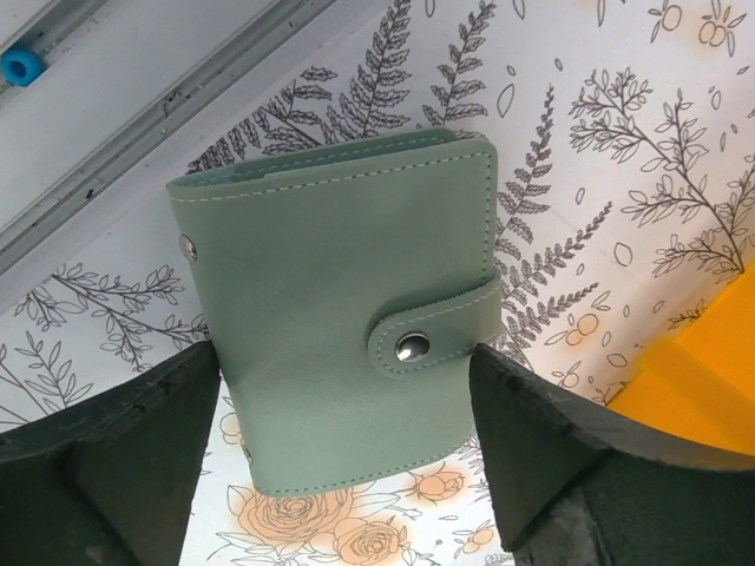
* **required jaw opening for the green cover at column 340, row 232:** 7.9 cm
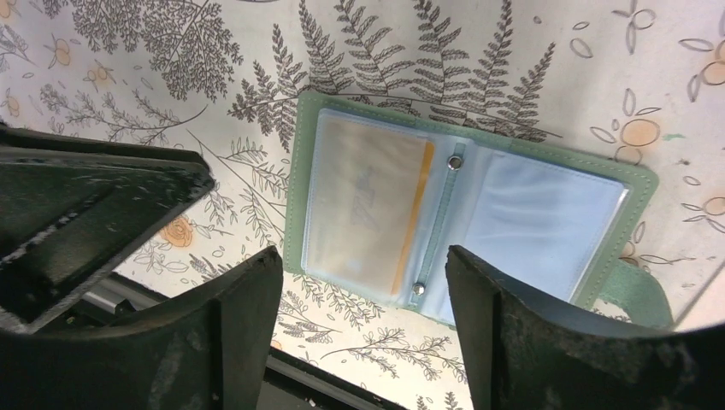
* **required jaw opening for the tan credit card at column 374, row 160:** 5.7 cm
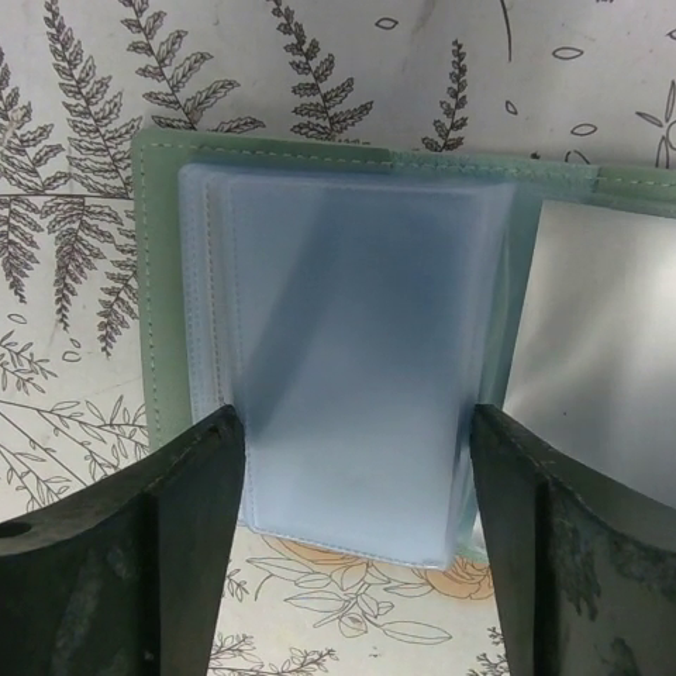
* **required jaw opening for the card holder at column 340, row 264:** 7.0 cm
